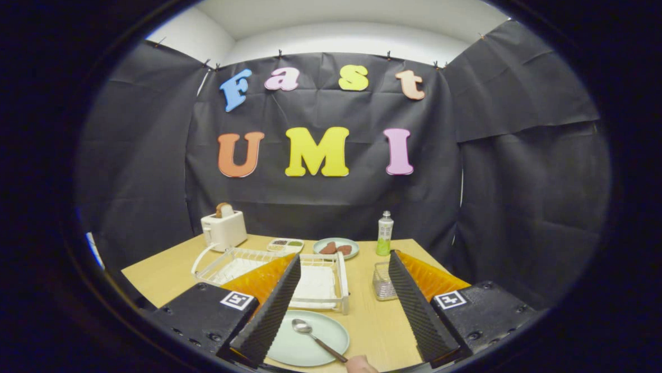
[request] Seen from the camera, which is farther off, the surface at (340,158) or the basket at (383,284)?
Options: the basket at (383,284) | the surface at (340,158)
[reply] the surface at (340,158)
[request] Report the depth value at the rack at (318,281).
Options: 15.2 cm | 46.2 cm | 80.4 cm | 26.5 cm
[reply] 46.2 cm
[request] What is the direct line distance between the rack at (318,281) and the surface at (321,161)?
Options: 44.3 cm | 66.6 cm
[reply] 66.6 cm
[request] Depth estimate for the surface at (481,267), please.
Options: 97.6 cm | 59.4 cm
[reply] 59.4 cm
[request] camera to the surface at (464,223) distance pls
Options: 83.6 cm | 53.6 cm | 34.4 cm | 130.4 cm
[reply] 83.6 cm
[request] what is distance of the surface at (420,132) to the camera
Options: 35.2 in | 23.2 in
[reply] 35.2 in
